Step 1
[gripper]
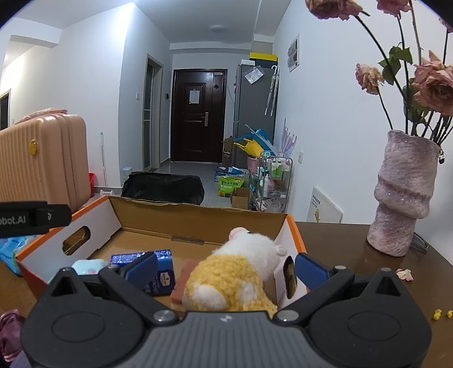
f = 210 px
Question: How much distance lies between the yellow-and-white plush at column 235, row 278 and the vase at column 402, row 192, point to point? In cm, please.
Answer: 34.1

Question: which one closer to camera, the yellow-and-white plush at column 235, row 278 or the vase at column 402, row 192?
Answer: yellow-and-white plush

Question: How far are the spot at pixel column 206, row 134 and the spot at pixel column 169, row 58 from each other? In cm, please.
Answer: 191.3

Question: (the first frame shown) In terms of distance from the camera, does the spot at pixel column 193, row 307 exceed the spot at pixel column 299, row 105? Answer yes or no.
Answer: No

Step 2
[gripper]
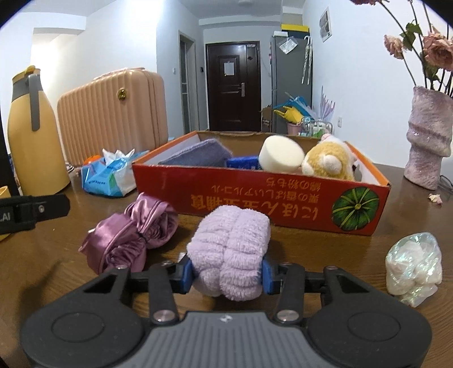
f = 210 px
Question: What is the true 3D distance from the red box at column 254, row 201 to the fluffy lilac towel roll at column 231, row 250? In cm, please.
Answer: 12.6

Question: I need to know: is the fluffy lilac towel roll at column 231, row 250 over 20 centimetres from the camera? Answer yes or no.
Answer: No

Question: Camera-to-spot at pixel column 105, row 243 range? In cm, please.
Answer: 14.9

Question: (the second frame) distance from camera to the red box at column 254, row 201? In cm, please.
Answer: 23.6

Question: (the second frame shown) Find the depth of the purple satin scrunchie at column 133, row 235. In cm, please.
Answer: 18.6

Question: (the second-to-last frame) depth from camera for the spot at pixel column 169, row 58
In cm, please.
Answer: 351.3

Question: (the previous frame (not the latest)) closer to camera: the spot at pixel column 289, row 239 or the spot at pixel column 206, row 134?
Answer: spot at pixel column 289, row 239

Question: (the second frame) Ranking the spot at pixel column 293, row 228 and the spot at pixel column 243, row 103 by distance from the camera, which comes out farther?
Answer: spot at pixel column 243, row 103

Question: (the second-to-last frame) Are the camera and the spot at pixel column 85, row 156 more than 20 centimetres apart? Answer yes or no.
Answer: Yes

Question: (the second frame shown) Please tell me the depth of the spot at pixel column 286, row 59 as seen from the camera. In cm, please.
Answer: 223.1

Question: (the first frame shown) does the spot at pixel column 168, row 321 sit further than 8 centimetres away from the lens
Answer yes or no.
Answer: No

